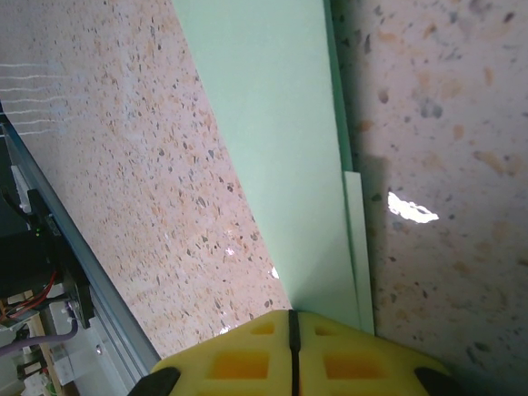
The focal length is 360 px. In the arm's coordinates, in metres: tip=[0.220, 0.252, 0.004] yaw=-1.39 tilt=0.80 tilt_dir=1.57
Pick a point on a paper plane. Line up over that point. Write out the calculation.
Paper plane: pixel (272, 112)
Spot straight below the gripper: (306, 323)
Offset right in the picture ≈ -0.007 m
Offset up in the picture ≈ 0.054 m
Picture right, in the arm's axes = (cos(yaw), sin(yaw)) = (cos(-1.39), sin(-1.39)) = (0.180, -0.984)
Picture up, in the arm's axes = (-sin(yaw), cos(yaw)) = (0.984, 0.180)
Move = offset right · picture right + offset up · picture up = -0.007 · (0.180, -0.984) + 0.054 · (0.984, 0.180) = (0.052, 0.017) m
Goal = tip + move = (0.220, 0.252) + (0.052, 0.017) = (0.272, 0.269) m
Length of the move = √(0.052² + 0.017²) = 0.055 m
Lined up before moving (within 0.02 m)? 0.055 ≥ 0.02, so no
